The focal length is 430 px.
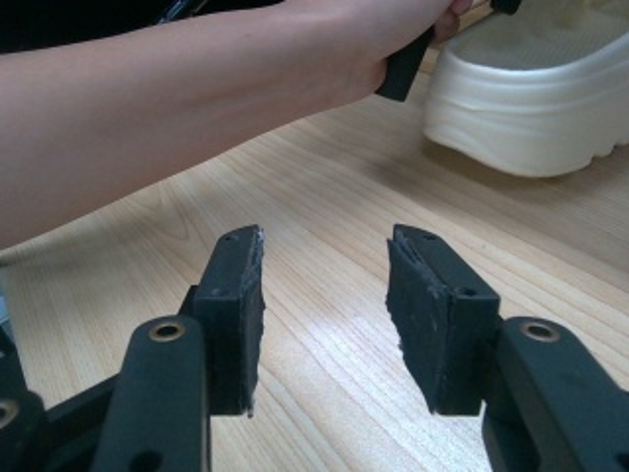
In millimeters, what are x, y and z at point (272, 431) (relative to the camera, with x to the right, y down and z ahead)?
(-16, 74, 161)

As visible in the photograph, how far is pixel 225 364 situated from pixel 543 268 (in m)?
0.170

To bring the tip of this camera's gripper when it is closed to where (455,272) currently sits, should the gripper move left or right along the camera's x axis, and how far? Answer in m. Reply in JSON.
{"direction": "right", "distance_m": 0.024}

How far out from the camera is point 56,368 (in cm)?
19.4

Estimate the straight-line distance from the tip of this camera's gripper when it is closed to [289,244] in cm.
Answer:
11.8

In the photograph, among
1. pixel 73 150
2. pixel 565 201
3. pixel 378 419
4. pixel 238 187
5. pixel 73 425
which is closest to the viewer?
pixel 73 425

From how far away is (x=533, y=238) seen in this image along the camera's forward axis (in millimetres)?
210

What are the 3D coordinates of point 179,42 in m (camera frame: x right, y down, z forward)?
(-0.059, -0.085, 0.183)

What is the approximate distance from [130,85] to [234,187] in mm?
103

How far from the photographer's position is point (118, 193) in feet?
0.683

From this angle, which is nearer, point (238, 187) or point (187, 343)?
point (187, 343)

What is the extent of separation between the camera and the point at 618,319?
17.5cm

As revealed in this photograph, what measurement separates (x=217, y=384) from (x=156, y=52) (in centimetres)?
15.8

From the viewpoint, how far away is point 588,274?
0.192 metres

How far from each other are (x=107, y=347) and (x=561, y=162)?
0.241m

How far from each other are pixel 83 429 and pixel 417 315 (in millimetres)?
62

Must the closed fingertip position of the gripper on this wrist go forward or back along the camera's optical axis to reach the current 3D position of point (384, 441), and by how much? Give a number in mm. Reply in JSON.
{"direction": "forward", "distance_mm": 41}

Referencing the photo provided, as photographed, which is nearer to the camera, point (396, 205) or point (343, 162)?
point (396, 205)

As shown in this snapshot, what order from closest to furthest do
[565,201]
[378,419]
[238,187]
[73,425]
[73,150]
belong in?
[73,425] < [378,419] < [73,150] < [565,201] < [238,187]

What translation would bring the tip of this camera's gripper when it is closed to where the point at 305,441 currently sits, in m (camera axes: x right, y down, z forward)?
(-0.006, 0.069, 0.044)

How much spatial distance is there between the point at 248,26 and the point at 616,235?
194mm

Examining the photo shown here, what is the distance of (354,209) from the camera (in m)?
0.242

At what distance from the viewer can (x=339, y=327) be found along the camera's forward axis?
0.190 meters

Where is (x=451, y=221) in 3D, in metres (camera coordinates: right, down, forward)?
(0.070, -0.008, 0.225)

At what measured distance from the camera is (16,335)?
0.212m

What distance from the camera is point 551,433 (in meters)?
0.054
